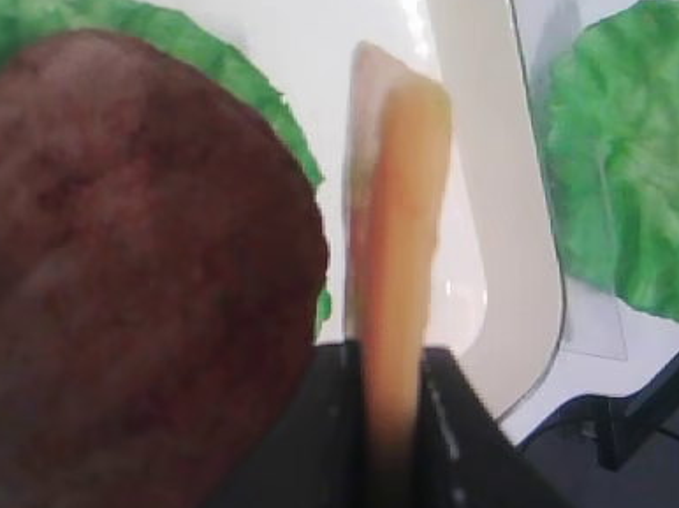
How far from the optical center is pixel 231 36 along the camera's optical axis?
0.686ft

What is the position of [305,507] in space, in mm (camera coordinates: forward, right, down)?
(80, -3, 23)

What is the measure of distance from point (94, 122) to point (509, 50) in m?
0.143

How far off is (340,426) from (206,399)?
74mm

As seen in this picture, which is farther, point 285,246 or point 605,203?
point 605,203

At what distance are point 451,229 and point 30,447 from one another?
162mm

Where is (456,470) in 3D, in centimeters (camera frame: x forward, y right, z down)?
(8.5, 1.1, 2.1)

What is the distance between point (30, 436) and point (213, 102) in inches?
2.53

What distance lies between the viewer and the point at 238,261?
0.543 feet

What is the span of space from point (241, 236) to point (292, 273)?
0.047 feet

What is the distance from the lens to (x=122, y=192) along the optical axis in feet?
0.487

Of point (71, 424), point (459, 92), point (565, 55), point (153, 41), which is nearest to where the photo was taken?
point (71, 424)

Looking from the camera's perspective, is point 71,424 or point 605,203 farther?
point 605,203

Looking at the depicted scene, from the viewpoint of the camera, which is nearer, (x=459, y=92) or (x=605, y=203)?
(x=459, y=92)

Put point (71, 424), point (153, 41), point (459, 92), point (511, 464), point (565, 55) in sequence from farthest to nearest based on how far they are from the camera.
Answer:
1. point (565, 55)
2. point (459, 92)
3. point (153, 41)
4. point (71, 424)
5. point (511, 464)

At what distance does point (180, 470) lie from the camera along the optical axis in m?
0.162

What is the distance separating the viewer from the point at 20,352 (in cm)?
13.9

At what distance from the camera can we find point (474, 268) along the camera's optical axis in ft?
0.930

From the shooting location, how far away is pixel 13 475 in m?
0.141

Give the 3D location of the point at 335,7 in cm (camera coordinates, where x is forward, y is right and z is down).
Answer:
(23.0, -0.1, -6.7)

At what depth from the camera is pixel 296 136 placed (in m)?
0.194

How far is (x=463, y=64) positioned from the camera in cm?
25.6

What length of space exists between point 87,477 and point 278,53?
0.378 ft
